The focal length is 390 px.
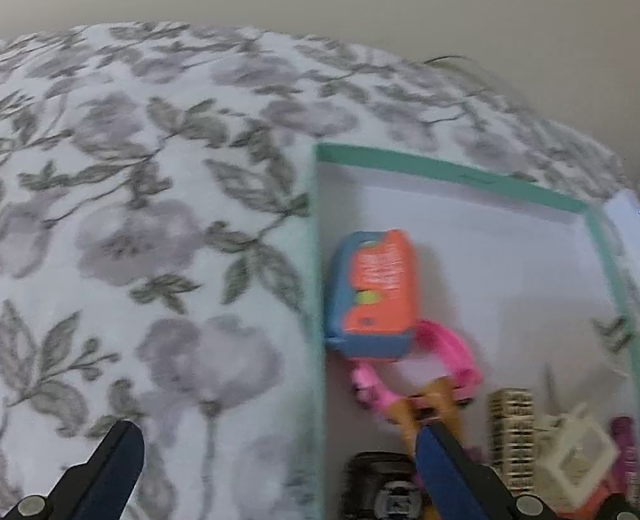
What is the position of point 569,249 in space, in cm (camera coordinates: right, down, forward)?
(20.1, -1.6, 26.9)

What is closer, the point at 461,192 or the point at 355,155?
the point at 355,155

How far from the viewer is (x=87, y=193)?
0.22 metres

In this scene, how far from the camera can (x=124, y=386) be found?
0.16 m

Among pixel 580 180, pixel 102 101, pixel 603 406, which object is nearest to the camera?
pixel 603 406

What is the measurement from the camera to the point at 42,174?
22.1 centimetres

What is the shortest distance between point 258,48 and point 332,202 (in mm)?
216

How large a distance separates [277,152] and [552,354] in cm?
22.4

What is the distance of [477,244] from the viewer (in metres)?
0.25

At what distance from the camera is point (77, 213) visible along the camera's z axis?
0.21 meters

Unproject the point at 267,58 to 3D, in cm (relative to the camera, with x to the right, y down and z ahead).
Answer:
(-4.4, -19.4, 33.4)

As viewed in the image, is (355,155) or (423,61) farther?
(423,61)

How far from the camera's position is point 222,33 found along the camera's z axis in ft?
1.17

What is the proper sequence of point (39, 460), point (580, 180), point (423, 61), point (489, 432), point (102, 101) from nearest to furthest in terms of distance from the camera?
point (39, 460) → point (489, 432) → point (102, 101) → point (580, 180) → point (423, 61)

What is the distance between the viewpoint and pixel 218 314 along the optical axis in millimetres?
190

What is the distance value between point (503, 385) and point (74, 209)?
27.6 cm

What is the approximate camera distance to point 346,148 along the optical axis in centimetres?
23.2

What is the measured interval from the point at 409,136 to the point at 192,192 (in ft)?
0.57

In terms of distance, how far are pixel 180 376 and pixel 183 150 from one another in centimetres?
15.6

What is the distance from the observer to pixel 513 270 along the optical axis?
241 mm

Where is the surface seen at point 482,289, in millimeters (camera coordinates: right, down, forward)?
(101, 15, 227)

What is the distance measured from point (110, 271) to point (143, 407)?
7.9 centimetres
